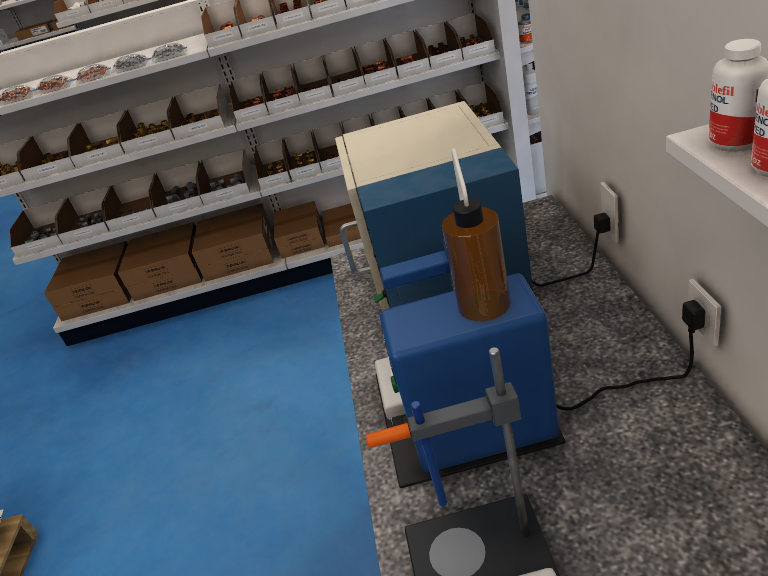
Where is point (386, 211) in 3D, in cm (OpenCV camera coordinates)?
(0.5, -14.3, 123.5)

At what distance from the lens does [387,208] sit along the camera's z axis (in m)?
1.231

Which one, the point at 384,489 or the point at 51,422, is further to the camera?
the point at 51,422

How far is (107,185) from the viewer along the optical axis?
336.3 centimetres

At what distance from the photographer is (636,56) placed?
1.097m

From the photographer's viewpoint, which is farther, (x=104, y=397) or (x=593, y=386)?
(x=104, y=397)

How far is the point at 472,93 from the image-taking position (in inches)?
130.81

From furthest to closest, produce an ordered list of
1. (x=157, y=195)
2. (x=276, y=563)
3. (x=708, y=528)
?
(x=157, y=195)
(x=276, y=563)
(x=708, y=528)

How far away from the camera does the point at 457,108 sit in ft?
5.034

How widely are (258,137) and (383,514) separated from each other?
2.613 metres

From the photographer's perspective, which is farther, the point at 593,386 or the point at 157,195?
the point at 157,195

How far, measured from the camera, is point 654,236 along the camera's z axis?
1.221 metres

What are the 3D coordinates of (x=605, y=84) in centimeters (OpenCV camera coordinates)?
(42.0, -38.6, 125.2)

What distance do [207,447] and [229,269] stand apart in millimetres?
1039

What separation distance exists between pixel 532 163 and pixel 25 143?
2.388m

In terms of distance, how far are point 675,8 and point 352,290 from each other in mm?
932

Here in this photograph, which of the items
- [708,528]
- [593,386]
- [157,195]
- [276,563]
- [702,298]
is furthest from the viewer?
[157,195]

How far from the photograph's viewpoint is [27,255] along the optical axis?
123.04 inches

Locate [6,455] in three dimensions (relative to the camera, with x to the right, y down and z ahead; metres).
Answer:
(-1.615, 0.716, 2.820)

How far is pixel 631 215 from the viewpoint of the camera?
1300mm

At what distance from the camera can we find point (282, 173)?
3.102 meters

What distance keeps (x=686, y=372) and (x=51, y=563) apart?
2194mm

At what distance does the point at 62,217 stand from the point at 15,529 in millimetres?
1507
